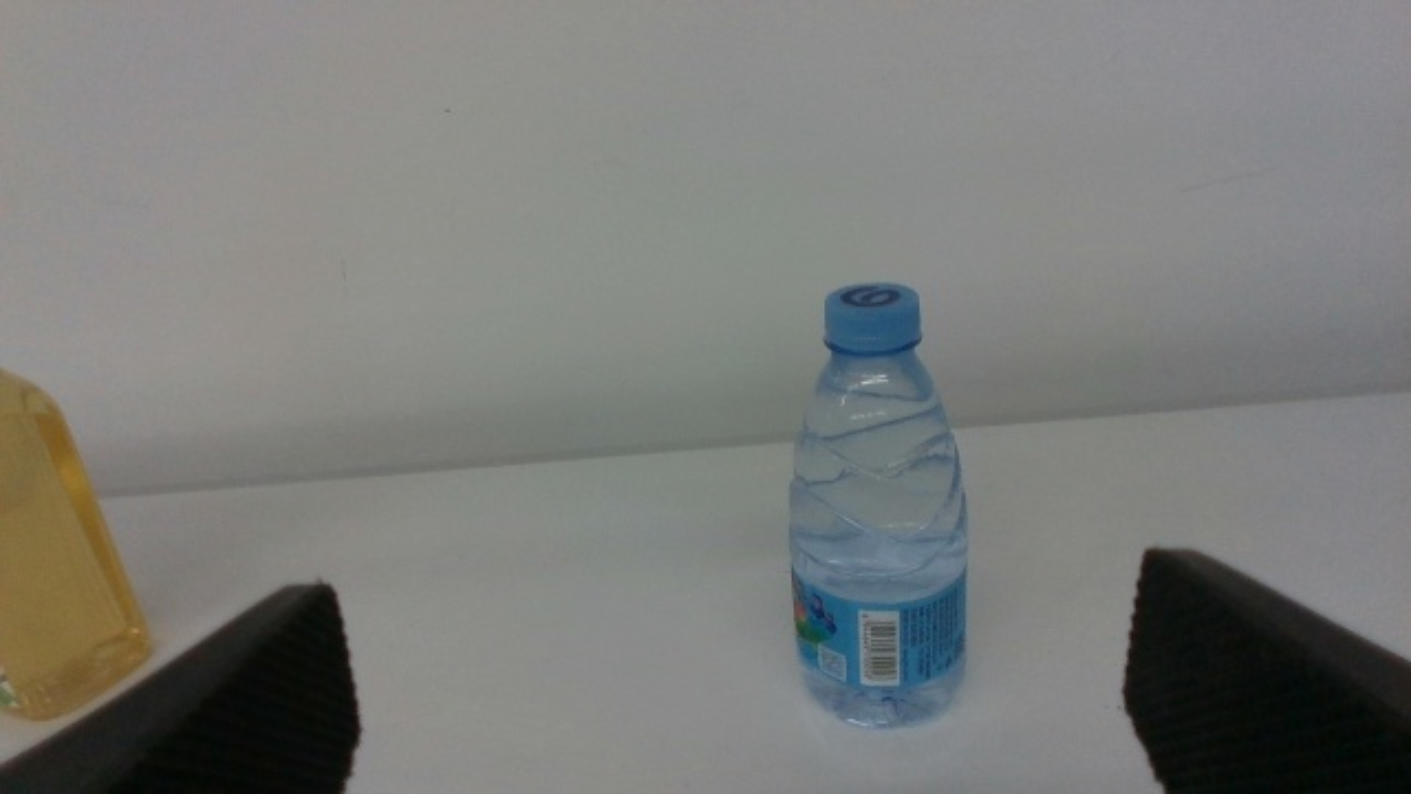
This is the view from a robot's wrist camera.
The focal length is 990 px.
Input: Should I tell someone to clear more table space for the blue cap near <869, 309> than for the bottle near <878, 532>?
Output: No
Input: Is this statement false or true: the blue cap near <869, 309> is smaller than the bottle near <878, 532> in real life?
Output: True
